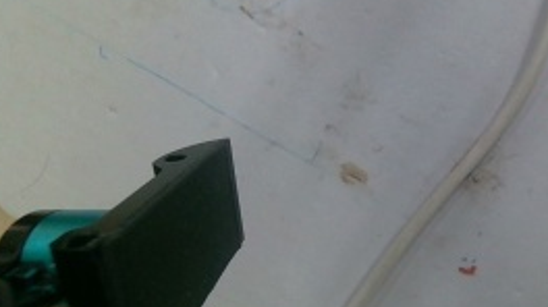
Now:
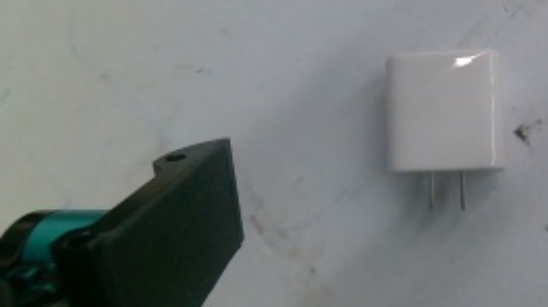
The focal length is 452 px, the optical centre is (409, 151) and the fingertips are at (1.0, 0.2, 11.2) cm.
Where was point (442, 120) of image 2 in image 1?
out of view
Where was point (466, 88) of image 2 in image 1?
out of view
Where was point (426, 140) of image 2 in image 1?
out of view
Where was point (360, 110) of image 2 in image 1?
out of view
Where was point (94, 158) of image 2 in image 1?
[105, 3]
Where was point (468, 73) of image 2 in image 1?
out of view
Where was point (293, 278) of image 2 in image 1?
[288, 44]
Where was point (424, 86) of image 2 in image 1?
out of view
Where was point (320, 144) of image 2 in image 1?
out of view
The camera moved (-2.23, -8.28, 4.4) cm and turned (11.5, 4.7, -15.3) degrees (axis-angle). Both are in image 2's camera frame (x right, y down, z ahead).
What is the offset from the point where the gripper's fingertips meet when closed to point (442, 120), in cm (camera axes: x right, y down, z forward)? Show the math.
Same point in image 1: out of view, so can't triangulate
Estimated depth ~ 17.6 cm
Right of the camera = (x - centre x) * depth / focal length = (442 - 409) * 17.6 / 452 = 1.3 cm
Down from the camera = (y - centre y) * depth / focal length = (120 - 151) * 17.6 / 452 = -1.2 cm
Offset = (right, down, depth) - fingertips = (1.3, -1.2, 17.6) - (1.0, 0.2, 11.2) = (0.3, -1.4, 6.4) cm
Between the fingers? no
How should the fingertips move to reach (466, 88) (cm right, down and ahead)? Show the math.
Same point in image 1: out of view, so can't triangulate
Estimated depth ~ 17.7 cm
Right of the camera = (x - centre x) * depth / focal length = (466 - 409) * 17.7 / 452 = 2.2 cm
Down from the camera = (y - centre y) * depth / focal length = (88 - 151) * 17.7 / 452 = -2.5 cm
Offset = (right, down, depth) - fingertips = (2.2, -2.5, 17.7) - (1.0, 0.2, 11.2) = (1.2, -2.7, 6.5) cm
Between the fingers? no
